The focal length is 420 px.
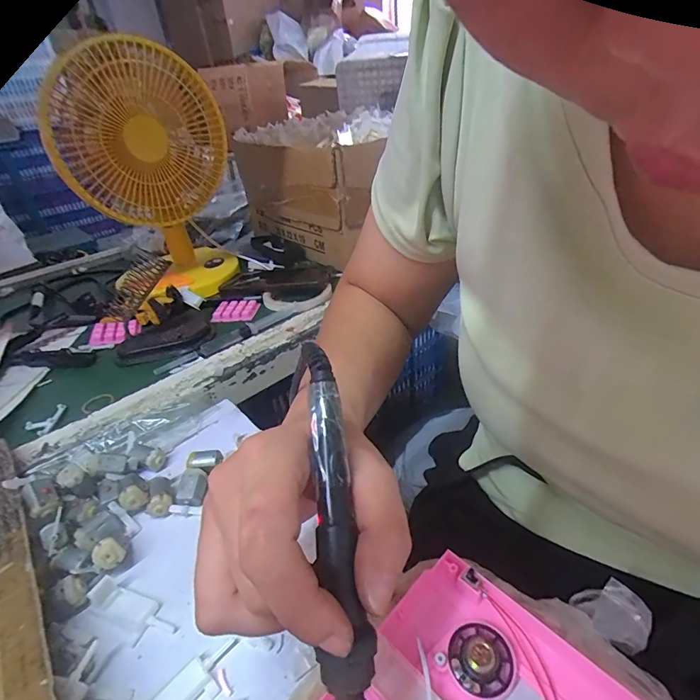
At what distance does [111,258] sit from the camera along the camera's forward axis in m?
0.87

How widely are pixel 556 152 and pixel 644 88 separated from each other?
13.2cm

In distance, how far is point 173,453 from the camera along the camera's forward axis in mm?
380

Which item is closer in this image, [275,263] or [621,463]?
[621,463]

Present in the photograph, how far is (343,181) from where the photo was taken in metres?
0.59

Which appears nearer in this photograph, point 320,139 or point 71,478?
point 71,478

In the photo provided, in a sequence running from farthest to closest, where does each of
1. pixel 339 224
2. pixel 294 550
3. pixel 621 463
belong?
pixel 339 224 > pixel 621 463 > pixel 294 550

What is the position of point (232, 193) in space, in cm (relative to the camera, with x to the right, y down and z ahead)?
(-24.3, -32.5, 87.1)

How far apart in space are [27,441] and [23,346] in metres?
0.22

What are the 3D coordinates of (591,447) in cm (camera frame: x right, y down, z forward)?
(12.0, 4.8, 20.9)

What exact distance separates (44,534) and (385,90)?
112.5 centimetres

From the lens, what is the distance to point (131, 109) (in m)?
0.56

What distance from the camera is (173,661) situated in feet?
0.79

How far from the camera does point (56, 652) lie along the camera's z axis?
23.8cm

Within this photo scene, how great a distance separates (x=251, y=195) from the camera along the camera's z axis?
79.8 centimetres

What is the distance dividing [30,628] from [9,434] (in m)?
0.25

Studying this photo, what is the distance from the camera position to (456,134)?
245 millimetres

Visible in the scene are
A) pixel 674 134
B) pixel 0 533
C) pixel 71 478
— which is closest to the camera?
pixel 674 134

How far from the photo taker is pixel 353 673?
149mm

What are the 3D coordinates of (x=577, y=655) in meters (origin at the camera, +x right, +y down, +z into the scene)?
(0.105, 0.140, 0.194)

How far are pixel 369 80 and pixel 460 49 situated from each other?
0.97 m

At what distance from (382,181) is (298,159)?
39.8 cm

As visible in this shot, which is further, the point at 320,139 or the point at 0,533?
the point at 320,139
